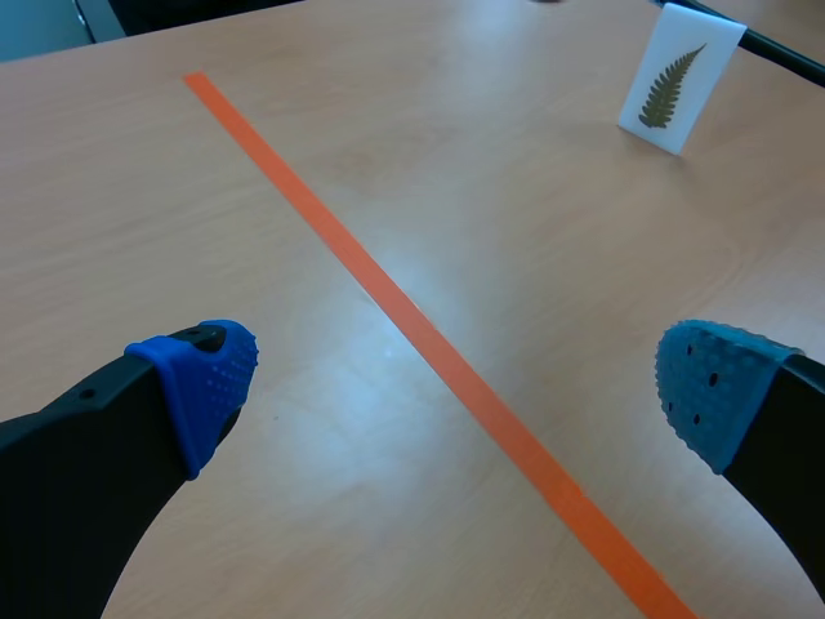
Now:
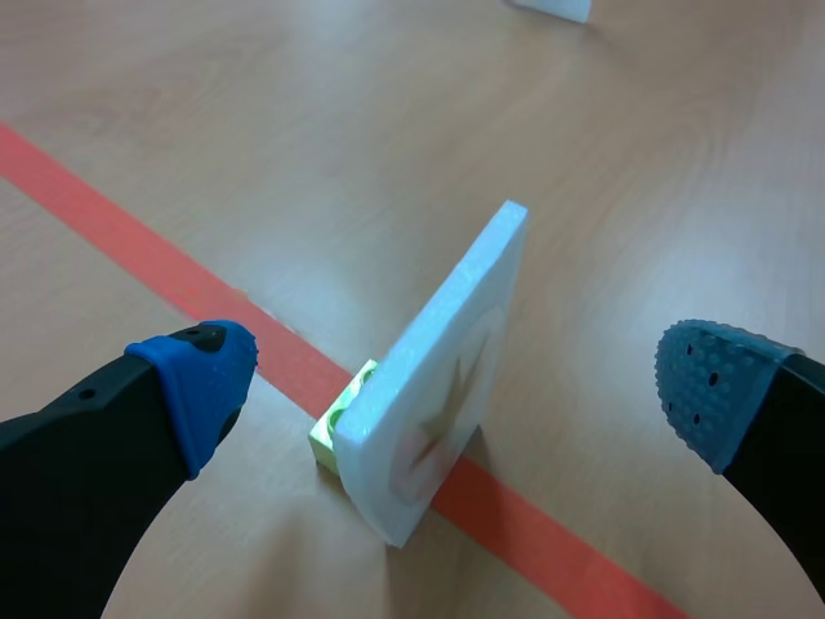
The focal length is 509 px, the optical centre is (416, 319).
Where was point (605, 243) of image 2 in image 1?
[635, 315]
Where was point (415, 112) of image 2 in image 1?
[533, 202]
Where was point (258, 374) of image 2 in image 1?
[405, 339]
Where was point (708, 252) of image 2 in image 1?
hidden
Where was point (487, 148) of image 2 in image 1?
[575, 236]
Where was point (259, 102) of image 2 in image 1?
[435, 176]
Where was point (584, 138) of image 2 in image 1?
[646, 242]
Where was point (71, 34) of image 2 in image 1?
[330, 110]
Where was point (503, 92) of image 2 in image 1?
[598, 198]
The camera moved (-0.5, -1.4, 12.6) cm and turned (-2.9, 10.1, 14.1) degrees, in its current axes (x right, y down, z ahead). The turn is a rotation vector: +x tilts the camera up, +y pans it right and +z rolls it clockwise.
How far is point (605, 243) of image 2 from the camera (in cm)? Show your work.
Same point in image 1: (635, 315)
Lens distortion: small
Corrected for the turn = (635, 315) rotated by (2.9, -10.1, -14.1) degrees = (527, 250)
Parallax in x = 527 - 605 = -78 px
Pixels from centre = 527 - 416 = 111 px
Depth = (focal length * move right - pixels from centre * move ahead) / parallax = (509 * (-0.5) - 111 * 12.6) / (-78) = (-254.5 - 1398.6) / (-78) = -1653.1 / (-78) = 21.2 cm
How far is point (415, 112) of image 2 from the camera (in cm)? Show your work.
Same point in image 1: (533, 202)
Lens distortion: small
Corrected for the turn = (533, 202) rotated by (2.9, -10.1, -14.1) degrees = (408, 163)
Parallax in y = 163 - 112 = 51 px
Pixels from centre = 163 - 319 = -156 px
Depth = (focal length * move down - pixels from centre * move ahead) / parallax = (509 * (-1.4) - (-156) * 12.6) / 51 = (-712.6 - (-1965.6)) / 51 = 1253 / 51 = 24.6 cm
